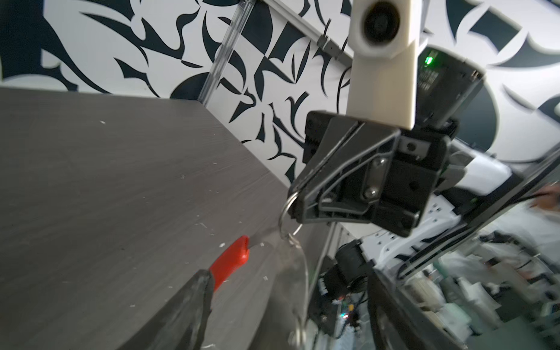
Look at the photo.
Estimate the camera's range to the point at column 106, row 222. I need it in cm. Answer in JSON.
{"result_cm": 35}
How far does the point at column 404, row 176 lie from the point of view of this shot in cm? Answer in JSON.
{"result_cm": 14}
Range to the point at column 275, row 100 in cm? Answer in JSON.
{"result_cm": 78}
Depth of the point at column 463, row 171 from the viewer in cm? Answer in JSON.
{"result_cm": 25}
